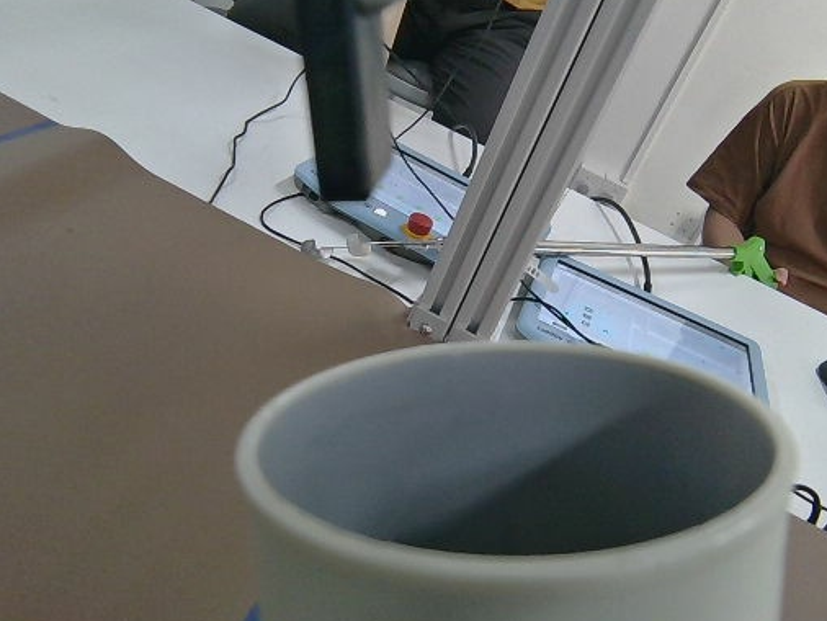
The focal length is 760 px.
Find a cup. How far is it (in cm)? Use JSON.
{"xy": [510, 517], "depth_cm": 15.8}
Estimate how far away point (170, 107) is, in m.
0.995
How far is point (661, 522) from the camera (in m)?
0.143
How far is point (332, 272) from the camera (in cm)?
62.9
